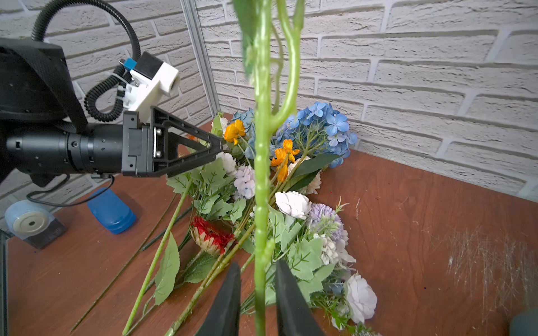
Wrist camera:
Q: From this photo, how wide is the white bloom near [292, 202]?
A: Roughly 0.035 m
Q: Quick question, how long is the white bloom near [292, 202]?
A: Roughly 0.054 m
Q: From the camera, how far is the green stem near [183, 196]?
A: Roughly 0.378 m
